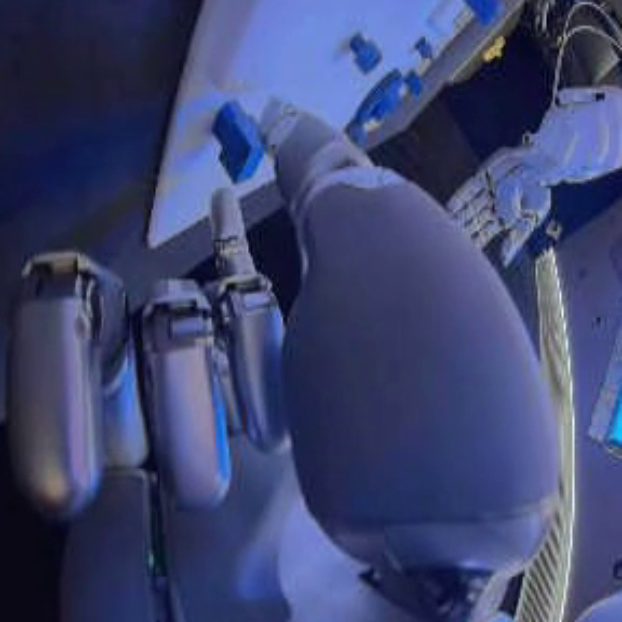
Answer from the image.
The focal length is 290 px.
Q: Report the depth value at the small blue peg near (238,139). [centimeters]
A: 11.3 centimeters, roughly.
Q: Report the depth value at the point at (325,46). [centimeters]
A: 10.9 centimeters or so.
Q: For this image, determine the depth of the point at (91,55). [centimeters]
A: 5.4 centimeters.
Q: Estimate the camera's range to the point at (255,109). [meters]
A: The depth is 0.127 meters.
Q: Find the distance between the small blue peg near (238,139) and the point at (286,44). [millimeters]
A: Just about 39 millimeters.
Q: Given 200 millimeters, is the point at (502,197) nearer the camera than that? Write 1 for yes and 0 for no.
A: 0
